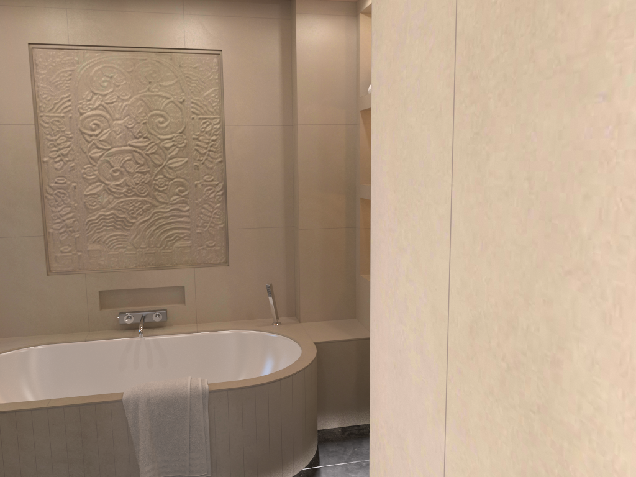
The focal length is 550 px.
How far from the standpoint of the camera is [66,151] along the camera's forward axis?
127 inches

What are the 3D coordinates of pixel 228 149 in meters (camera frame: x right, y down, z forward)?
(-0.55, -0.55, 3.40)

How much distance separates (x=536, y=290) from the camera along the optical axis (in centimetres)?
34

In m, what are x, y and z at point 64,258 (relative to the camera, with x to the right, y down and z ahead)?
(-1.52, 0.12, 3.29)

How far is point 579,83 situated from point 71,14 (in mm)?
3406

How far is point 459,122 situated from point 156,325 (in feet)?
10.8

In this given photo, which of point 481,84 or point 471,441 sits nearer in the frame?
point 481,84

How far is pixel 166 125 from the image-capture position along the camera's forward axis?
3321mm

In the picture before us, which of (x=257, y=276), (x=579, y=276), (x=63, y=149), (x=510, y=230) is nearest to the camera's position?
(x=579, y=276)

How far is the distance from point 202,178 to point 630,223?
3.29 m

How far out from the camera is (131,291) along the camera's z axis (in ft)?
11.2

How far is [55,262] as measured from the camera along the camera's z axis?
129 inches

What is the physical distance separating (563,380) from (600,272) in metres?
0.07

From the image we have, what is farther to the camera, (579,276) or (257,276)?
(257,276)

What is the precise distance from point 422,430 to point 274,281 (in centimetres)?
309

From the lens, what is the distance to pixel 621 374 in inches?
10.7

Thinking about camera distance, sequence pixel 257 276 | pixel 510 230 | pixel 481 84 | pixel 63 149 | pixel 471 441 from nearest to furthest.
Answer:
pixel 510 230 < pixel 481 84 < pixel 471 441 < pixel 63 149 < pixel 257 276

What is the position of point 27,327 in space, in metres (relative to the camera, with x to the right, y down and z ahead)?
(-1.73, 0.53, 3.28)

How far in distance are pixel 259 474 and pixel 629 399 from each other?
8.57 feet

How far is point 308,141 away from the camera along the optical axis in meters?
3.35

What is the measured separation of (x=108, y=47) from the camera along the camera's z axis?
10.4ft

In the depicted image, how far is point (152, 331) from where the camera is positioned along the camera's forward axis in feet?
11.0

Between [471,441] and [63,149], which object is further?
[63,149]
